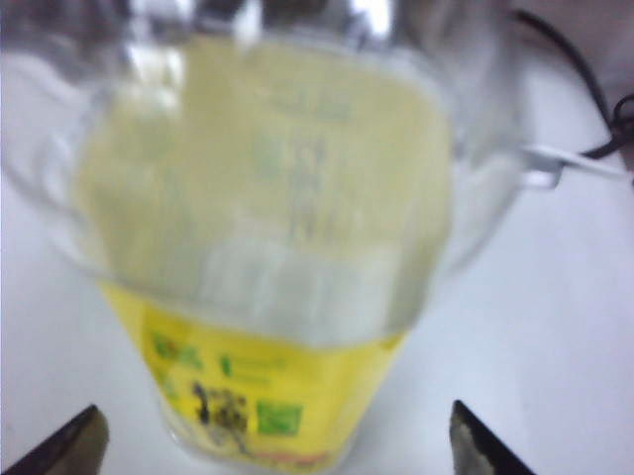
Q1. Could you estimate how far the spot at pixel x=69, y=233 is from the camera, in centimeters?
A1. ~18.4 cm

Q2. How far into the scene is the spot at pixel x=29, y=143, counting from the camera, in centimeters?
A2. ~21.4 cm

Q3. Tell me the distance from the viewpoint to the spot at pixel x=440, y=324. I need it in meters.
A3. ~0.177 m

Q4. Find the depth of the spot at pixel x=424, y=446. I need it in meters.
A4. ~0.148 m

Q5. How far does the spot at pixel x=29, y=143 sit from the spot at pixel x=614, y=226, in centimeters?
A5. ~28.3 cm

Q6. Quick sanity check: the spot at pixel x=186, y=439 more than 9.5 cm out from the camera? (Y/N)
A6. Y

